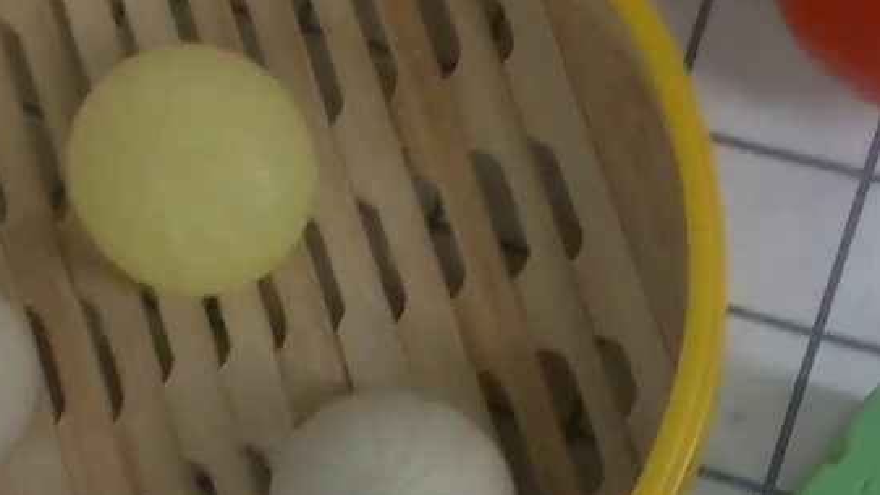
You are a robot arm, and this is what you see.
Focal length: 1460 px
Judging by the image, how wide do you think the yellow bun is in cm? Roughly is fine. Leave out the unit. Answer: 5
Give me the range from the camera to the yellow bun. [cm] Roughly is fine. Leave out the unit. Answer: 31
